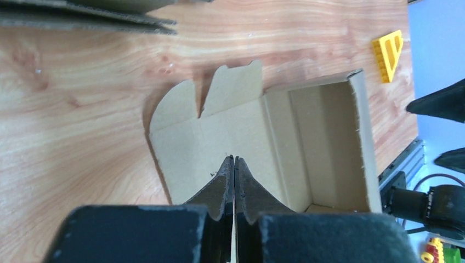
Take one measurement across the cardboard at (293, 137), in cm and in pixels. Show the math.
Real size ~ 22.2 cm
Endpoints: (149, 128), (373, 142)
Size in pixels = sqrt((373 - 149)**2 + (142 - 128)**2) = 224 px
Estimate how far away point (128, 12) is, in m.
0.14
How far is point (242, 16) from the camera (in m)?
0.26
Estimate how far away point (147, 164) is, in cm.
19.6
